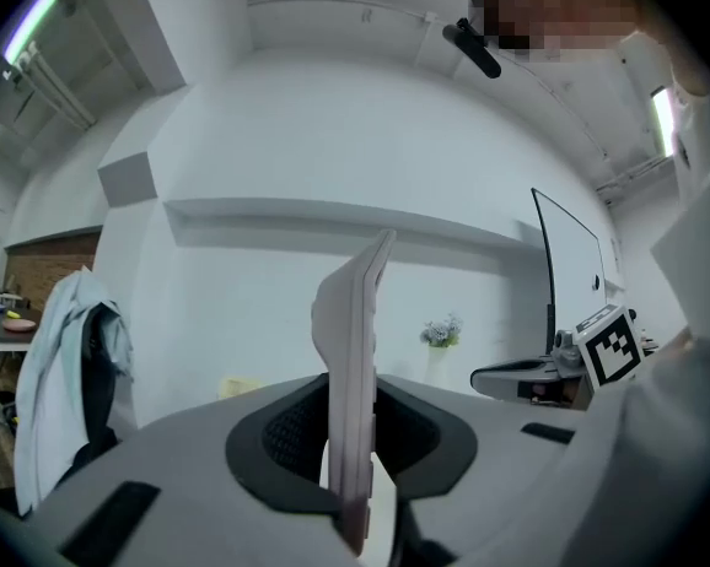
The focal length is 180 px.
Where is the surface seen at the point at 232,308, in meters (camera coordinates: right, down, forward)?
(-0.498, 0.106, 0.665)

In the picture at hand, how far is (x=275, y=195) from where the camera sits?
605 millimetres

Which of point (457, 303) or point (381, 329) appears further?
point (457, 303)

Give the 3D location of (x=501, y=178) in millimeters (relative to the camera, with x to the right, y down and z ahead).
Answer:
(890, -622, 864)

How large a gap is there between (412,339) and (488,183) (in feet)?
3.04

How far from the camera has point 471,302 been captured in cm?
86.6

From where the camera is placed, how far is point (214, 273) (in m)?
0.67

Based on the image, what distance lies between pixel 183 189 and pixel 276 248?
0.49 meters

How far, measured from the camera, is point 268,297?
2.297 feet

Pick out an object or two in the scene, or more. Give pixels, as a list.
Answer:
- calculator [353,358]

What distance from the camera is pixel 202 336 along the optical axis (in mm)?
620

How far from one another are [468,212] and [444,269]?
29.0 cm

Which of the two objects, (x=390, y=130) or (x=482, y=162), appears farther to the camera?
(x=482, y=162)

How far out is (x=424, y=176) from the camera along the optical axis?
29.10 inches

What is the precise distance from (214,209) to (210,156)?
0.822 ft

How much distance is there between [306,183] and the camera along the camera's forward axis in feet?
2.08

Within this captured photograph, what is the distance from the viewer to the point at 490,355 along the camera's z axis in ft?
2.78
